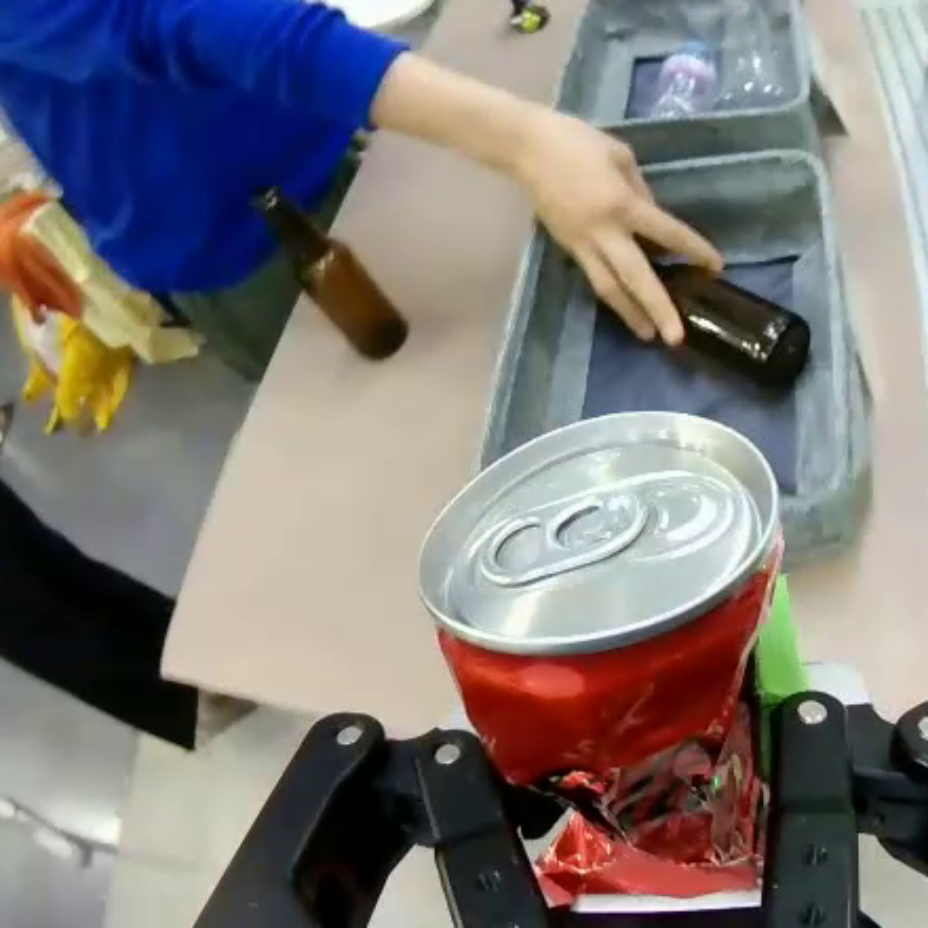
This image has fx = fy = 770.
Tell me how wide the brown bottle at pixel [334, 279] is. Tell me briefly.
About 0.049 metres.
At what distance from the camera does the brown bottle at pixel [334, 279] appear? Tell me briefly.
It's 0.597 metres away.
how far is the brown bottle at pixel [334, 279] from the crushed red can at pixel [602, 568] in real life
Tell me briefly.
Somewhere around 0.547 metres.
